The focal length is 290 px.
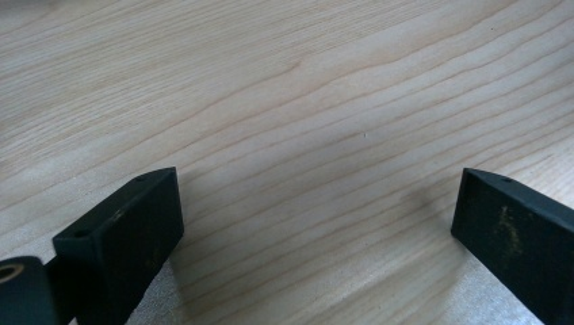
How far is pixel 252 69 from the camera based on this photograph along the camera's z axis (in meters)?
0.139

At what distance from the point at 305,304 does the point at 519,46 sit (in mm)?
160

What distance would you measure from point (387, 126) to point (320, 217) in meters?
0.051

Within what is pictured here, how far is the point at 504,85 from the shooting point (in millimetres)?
139

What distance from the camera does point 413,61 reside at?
142mm

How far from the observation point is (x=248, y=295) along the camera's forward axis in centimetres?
10.8

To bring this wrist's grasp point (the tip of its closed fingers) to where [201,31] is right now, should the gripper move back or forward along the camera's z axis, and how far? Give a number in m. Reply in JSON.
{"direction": "forward", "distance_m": 0.032}

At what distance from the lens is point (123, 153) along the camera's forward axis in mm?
124

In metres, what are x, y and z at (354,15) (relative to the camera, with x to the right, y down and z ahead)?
(0.034, -0.076, 0.150)

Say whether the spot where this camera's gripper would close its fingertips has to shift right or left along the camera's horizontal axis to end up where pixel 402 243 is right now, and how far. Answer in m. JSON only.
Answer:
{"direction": "right", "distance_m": 0.036}

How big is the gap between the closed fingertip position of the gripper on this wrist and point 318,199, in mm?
10

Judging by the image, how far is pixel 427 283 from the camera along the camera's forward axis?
0.363 ft

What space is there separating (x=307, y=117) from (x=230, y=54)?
0.049 meters

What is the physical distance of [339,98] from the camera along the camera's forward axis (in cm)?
13.5

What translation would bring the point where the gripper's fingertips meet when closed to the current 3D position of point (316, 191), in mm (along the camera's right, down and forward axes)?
(2, 4, 7)

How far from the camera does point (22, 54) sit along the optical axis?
0.139 metres

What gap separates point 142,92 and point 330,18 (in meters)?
0.099

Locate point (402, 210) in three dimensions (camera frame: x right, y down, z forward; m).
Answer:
(0.047, 0.019, 0.119)

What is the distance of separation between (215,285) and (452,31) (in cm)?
16.2

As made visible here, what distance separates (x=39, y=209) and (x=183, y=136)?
0.204ft

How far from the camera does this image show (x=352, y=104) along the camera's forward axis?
13.4 centimetres

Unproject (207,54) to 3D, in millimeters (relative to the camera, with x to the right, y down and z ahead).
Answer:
(-38, -52, 141)
